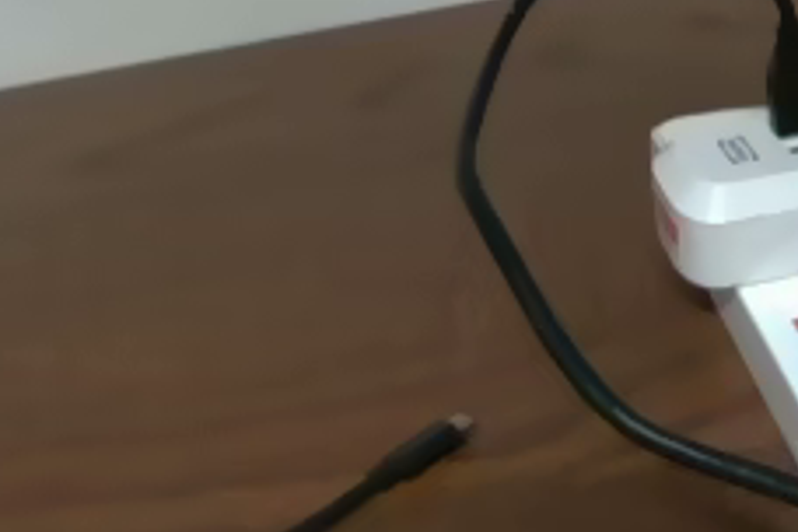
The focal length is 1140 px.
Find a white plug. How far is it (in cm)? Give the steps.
Position in the image: (768, 204)
Opposite edges: (760, 108), (788, 274)
Apparent size = sqrt((788 - 760)**2 + (274 - 108)**2) = 168 px
Physical size ~ 5.3 cm
Depth = focal length * physical size / apparent size = 1140 * 5.3 / 168 = 36.0 cm
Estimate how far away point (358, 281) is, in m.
0.419
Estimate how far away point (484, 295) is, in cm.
40.1
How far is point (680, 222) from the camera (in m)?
0.342
